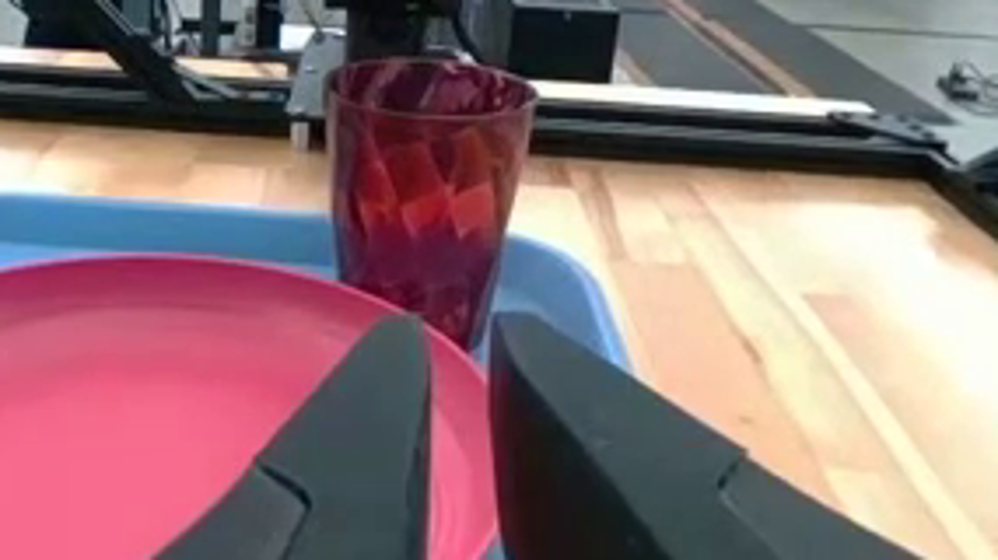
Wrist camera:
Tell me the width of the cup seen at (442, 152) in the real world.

Roughly 7.2 centimeters.

